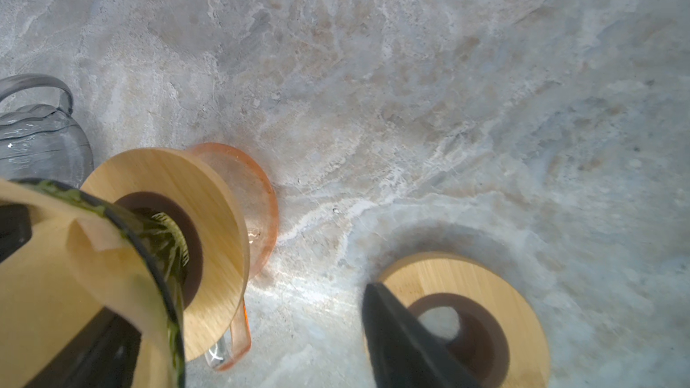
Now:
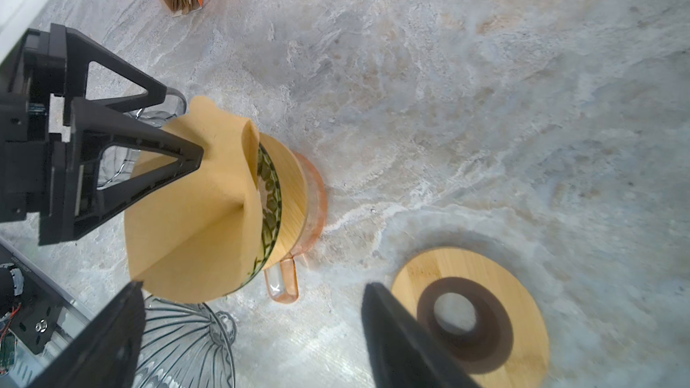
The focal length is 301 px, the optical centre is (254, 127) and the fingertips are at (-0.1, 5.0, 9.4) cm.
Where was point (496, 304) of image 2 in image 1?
[489, 320]
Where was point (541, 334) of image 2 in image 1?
[539, 344]
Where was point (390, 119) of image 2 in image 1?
[350, 89]
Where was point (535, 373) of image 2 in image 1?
out of view
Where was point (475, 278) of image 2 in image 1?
[464, 291]
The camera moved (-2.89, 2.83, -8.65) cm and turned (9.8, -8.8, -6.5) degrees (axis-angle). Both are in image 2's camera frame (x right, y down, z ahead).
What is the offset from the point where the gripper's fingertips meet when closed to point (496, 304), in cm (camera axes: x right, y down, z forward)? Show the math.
Same point in image 1: (489, 320)
Lens distortion: small
Without the rotation = (489, 320) rotated by (-9.8, 8.8, 6.5) degrees = (589, 484)
Parallax in y = 484 - 304 = 180 px
Pixels from centre = 484 - 127 = 357 px
Depth = (focal length · move down - pixels from centre · move ahead) / parallax = (301 · 2.83 - 357 · (-8.65)) / 180 = (851.83 - (-3088.05)) / 180 = 3939.88 / 180 = 21.9 cm
Right of the camera ≈ 17.7 cm
Down from the camera ≈ 12.1 cm
From the fingertips = (right, down, depth) - fingertips = (17.7, 12.1, 21.9) - (-0.1, 5.0, 9.4) = (17.8, 7.1, 12.5) cm
Between the fingers? no
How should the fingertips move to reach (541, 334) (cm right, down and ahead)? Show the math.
Same point in image 1: (539, 344)
Lens distortion: small
Without the rotation = (539, 344) rotated by (-9.8, 8.8, 6.5) degrees = (673, 544)
Parallax in y = 544 - 334 = 210 px
Pixels from centre = 544 - 127 = 417 px
Depth = (focal length · move down - pixels from centre · move ahead) / parallax = (301 · 2.83 - 417 · (-8.65)) / 210 = (851.83 - (-3607.05)) / 210 = 4458.88 / 210 = 21.2 cm
Right of the camera ≈ 20.4 cm
Down from the camera ≈ 13.7 cm
From the fingertips = (right, down, depth) - fingertips = (20.4, 13.7, 21.2) - (-0.1, 5.0, 9.4) = (20.5, 8.7, 11.8) cm
Between the fingers? no
